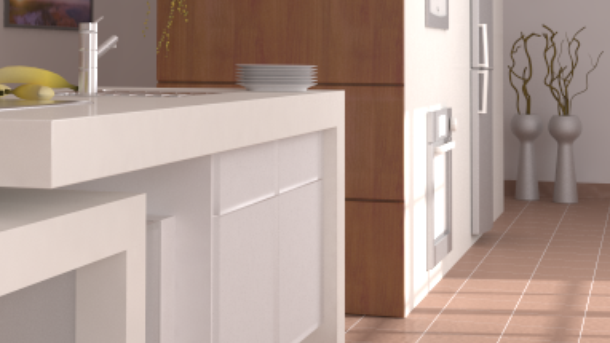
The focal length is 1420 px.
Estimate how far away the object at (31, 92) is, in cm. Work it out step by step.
Edges: (13, 89), (54, 95)
Actual span ≈ 8.7 cm
Span in pixels = √((54 − 13)² + (95 − 89)²) = 41 px
Depth = focal length × actual span ÷ span in pixels = 1420 × 8.7 ÷ 41 = 301.3 cm
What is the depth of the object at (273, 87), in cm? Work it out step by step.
Edges: (242, 88), (313, 86)
Actual span ≈ 19.8 cm
Span in pixels = √((313 − 242)² + (88 − 86)²) = 71 px
Depth = focal length × actual span ÷ span in pixels = 1420 × 19.8 ÷ 71 = 396.0 cm
